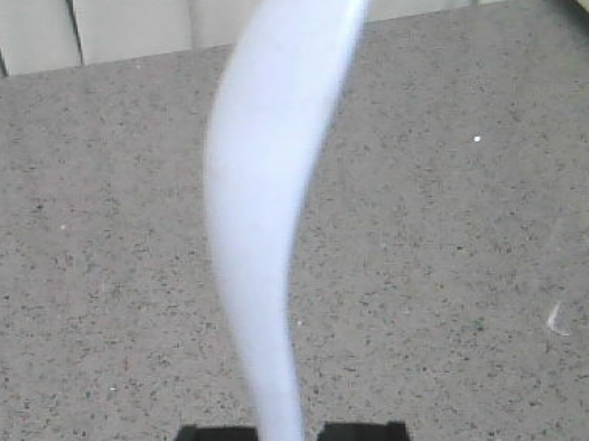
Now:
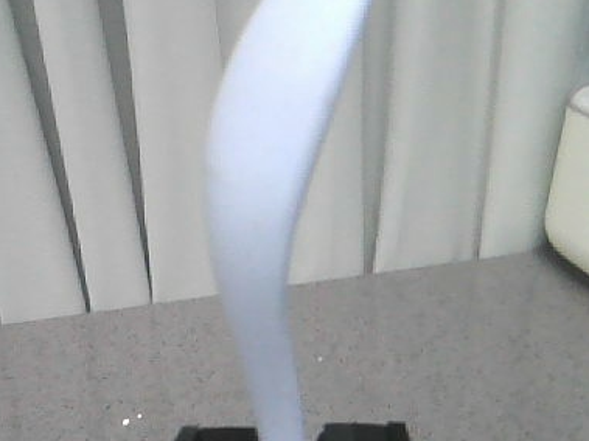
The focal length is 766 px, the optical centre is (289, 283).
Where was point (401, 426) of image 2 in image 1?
on the gripper
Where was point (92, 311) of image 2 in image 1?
[9, 75]
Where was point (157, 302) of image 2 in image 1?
[89, 62]
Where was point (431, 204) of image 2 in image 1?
out of view
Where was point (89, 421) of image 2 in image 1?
[18, 225]
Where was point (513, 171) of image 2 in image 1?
out of view
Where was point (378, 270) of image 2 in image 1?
hidden
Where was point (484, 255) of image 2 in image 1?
out of view
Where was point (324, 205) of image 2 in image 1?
out of view
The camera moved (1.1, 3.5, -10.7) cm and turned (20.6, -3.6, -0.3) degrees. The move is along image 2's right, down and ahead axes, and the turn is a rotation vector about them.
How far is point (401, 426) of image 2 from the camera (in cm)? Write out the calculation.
In image 1: it moves with the camera, so can't triangulate
Estimated depth ~ 10.9 cm
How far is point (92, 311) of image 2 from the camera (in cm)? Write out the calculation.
In image 1: (9, 75)
Lens distortion: small
With the camera's turn undone = (9, 75) rotated by (-20.6, 3.6, 0.3) degrees = (71, 356)
Shift in y = 356 - 311 = 45 px
Pixels from centre = 356 - 283 = 73 px
Depth = (focal length * move down - pixels from centre * move ahead) / shift = (766 * 3.5 - 73 * (-10.7)) / 45 = (2681 - (-781.1)) / 45 = 3462.1 / 45 = 76.9 cm
